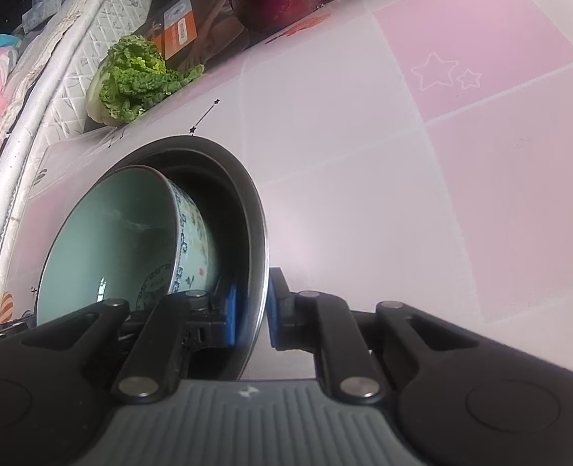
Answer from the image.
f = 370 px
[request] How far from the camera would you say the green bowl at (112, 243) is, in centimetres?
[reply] approximately 18.3 centimetres
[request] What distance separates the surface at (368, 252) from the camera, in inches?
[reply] approximately 6.3 inches
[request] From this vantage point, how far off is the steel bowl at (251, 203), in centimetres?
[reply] approximately 13.6 centimetres
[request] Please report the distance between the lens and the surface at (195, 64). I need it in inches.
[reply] approximately 16.4 inches
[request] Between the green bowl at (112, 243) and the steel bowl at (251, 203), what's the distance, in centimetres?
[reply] approximately 9.2 centimetres
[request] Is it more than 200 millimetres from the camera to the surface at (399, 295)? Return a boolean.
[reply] false
